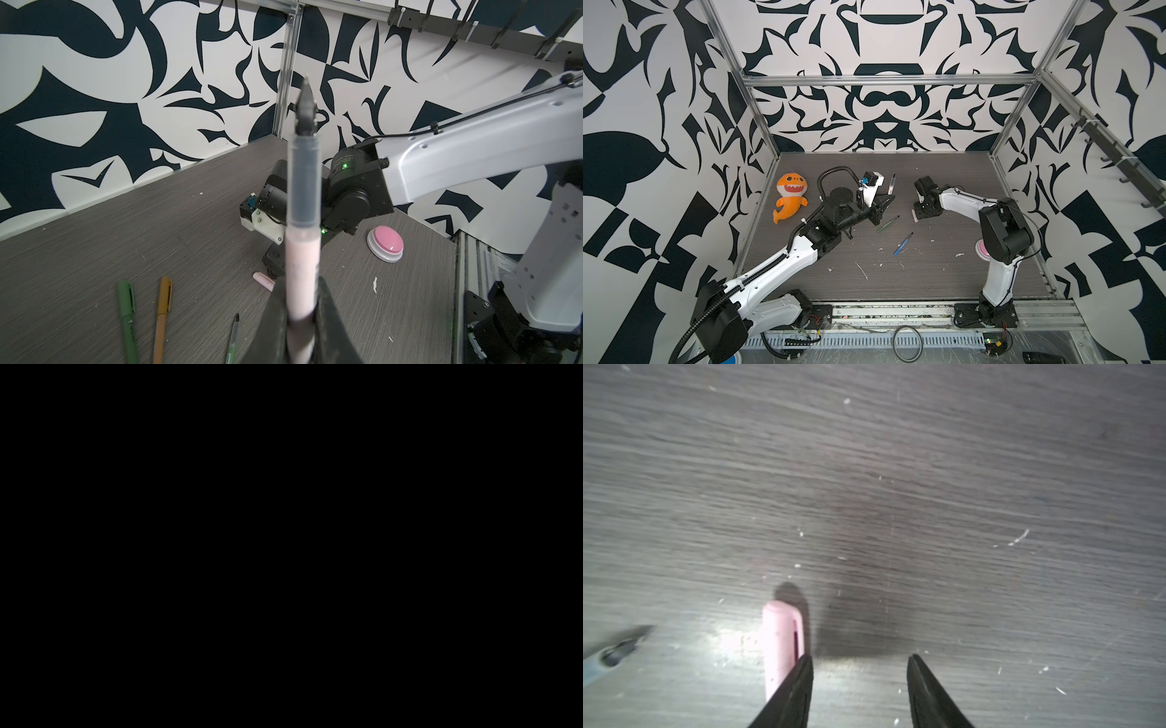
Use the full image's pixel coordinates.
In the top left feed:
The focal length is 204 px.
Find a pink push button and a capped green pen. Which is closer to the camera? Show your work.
Pink push button: pixel (386, 243), depth: about 48.6 cm
Capped green pen: pixel (127, 314), depth: about 30.2 cm
Depths: 30.2 < 48.6
Closer to the camera: capped green pen
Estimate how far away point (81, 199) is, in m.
0.45
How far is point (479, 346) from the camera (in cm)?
35.9
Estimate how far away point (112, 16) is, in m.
0.37
